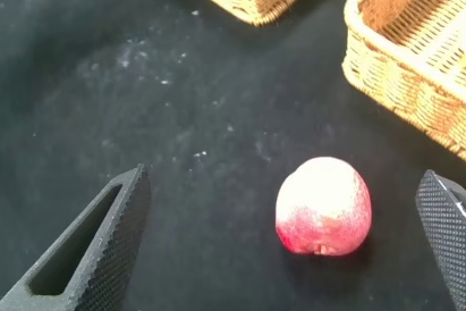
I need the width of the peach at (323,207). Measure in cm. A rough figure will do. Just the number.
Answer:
7
